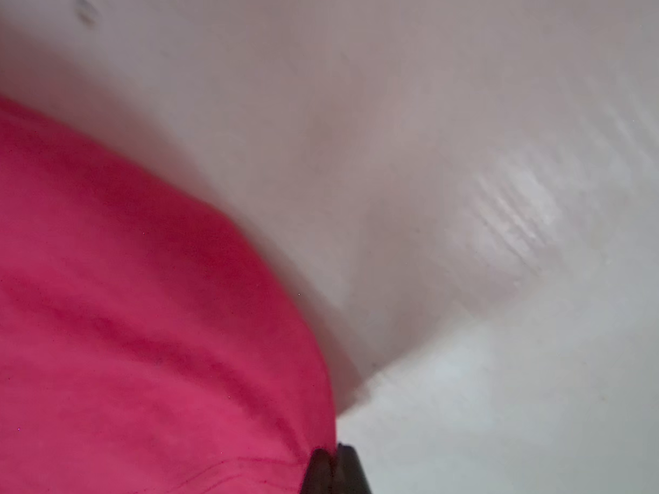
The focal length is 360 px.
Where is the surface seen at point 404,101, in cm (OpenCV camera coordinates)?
(1.6, -2.9, 7.7)

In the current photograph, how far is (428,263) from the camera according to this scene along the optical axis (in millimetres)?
90

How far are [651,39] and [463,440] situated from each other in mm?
103

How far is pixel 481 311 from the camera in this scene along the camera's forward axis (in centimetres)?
9.2

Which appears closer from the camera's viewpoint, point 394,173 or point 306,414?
point 394,173

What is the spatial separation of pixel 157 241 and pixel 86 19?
0.048 m

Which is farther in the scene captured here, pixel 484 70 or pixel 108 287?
pixel 108 287

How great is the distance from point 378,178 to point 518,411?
7.6cm

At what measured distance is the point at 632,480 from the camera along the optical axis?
4.09 inches

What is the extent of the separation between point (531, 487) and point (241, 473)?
0.315 ft

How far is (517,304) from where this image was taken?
0.090 metres

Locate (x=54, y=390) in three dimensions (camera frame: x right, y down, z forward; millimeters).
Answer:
(-88, 44, 117)

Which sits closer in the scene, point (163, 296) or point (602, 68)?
point (602, 68)

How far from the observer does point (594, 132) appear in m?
0.073

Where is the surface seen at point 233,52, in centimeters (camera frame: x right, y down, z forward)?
(-2.0, -3.9, 7.9)

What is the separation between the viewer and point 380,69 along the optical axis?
76 millimetres

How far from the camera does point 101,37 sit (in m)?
0.082

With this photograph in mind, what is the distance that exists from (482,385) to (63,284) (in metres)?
0.119

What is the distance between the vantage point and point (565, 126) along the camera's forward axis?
74 millimetres

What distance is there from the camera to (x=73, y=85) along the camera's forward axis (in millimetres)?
87
